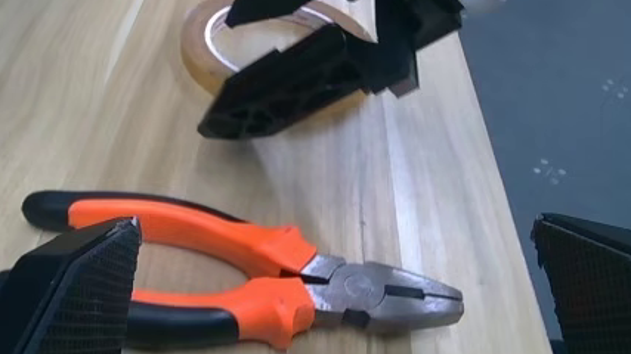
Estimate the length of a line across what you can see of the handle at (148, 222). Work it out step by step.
True span ≈ 10.7 cm
Endpoints: (30, 195), (309, 259)
Apparent span = sqrt((309 - 30)^2 + (259 - 195)^2) = 286 px
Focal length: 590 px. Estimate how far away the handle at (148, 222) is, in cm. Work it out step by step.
Depth = focal length * true span / apparent span = 590 * 10.7 / 286 = 22.1 cm
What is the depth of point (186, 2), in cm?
35.4
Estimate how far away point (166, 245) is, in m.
0.23
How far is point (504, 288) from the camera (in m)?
0.24
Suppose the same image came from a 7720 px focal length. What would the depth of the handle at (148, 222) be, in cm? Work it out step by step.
Depth = focal length * true span / apparent span = 7720 * 10.7 / 286 = 288.8 cm
